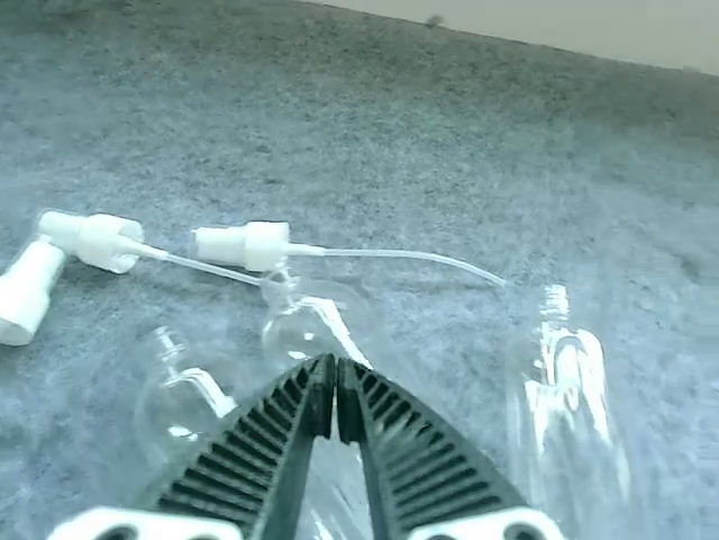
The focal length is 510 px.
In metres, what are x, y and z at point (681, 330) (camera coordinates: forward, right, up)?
(0.242, 0.147, -0.028)

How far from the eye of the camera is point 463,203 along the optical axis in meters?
0.28

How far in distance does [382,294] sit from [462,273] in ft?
0.14

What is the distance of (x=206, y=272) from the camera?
0.23 metres

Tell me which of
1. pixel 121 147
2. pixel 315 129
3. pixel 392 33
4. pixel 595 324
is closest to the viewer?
pixel 595 324

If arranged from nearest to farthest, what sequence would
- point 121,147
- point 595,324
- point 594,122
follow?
point 595,324, point 121,147, point 594,122

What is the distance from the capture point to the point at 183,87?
30.9cm

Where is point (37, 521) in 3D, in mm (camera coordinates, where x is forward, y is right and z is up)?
(160, -107, -80)

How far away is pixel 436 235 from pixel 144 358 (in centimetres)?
14.6

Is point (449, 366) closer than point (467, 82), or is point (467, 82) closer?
point (449, 366)

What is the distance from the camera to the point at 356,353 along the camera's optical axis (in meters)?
0.21

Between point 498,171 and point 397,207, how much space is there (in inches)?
2.83

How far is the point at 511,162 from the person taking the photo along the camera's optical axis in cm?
30.4

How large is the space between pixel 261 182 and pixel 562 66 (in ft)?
0.83

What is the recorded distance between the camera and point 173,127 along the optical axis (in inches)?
11.22

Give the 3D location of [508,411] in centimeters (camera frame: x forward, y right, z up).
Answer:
(20.4, 5.5, -5.6)

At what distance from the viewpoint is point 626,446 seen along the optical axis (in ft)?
0.66

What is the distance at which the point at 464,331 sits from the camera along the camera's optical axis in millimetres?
225

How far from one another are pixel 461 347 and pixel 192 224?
13.8cm

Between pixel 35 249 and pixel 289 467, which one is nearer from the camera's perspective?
pixel 289 467

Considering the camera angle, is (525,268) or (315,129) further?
(315,129)

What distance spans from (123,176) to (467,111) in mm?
210

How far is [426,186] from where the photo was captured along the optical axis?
28.2 cm
